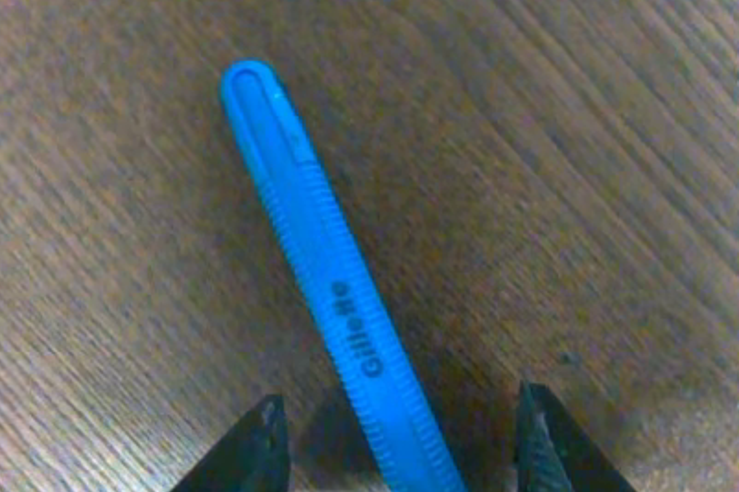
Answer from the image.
<question>how far to the blue razor handle at column 330, row 275 from the fingertips
Use mm. No need to be exact. Tell me briefly.</question>
<answer>Estimated at 26 millimeters.</answer>
